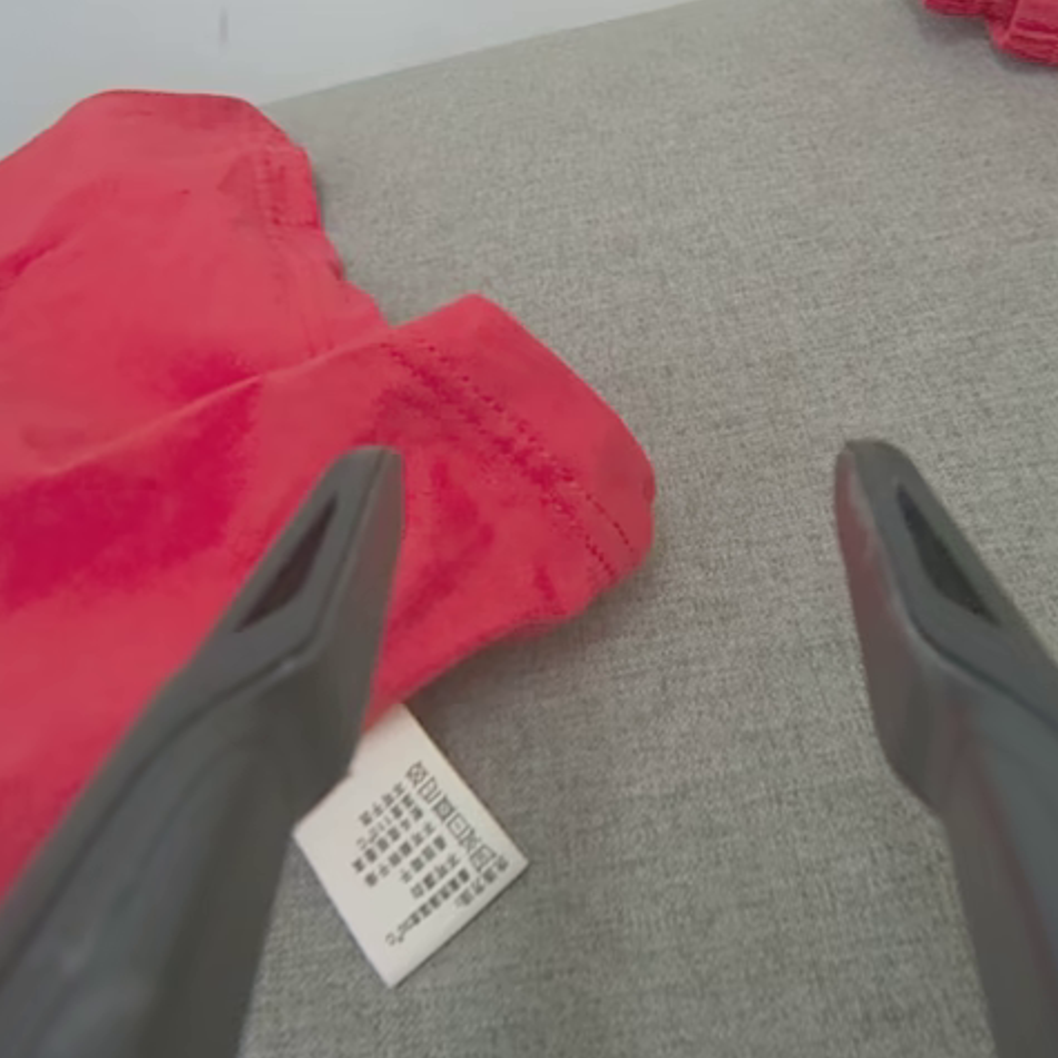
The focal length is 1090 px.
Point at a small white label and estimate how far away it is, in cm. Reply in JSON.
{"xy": [413, 851], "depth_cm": 16.5}
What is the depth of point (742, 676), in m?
0.177
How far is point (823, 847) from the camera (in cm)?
15.5
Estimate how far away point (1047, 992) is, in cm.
6.5
